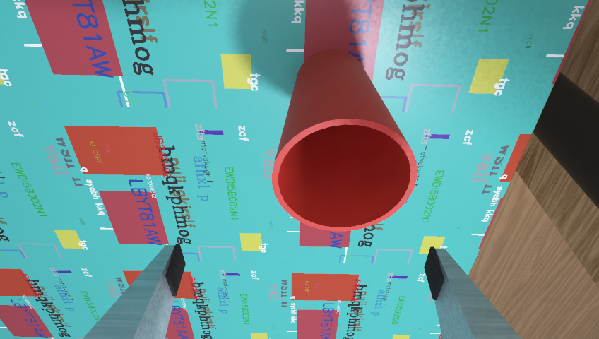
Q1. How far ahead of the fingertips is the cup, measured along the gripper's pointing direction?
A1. ~0.100 m

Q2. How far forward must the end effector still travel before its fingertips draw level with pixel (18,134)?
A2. ~0.148 m

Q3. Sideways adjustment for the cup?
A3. 0.022 m to the right

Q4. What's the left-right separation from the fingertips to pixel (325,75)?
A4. 0.011 m to the right

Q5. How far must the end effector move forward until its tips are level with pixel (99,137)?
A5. ~0.148 m

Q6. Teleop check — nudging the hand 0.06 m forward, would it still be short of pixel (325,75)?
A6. Yep

